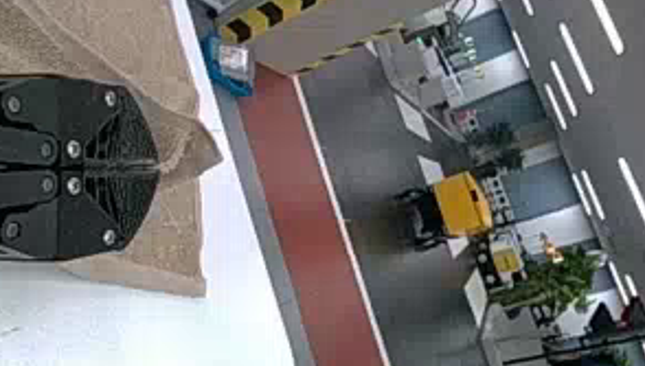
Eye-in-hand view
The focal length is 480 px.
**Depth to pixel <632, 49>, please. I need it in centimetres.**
About 509 centimetres.

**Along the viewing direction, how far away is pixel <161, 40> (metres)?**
About 0.47 metres.

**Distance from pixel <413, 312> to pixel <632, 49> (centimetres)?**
About 381 centimetres.

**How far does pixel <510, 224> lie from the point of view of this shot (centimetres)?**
About 1359 centimetres.

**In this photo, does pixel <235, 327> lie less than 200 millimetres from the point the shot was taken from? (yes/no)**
No.

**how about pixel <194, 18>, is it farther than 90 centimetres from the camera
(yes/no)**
Yes.

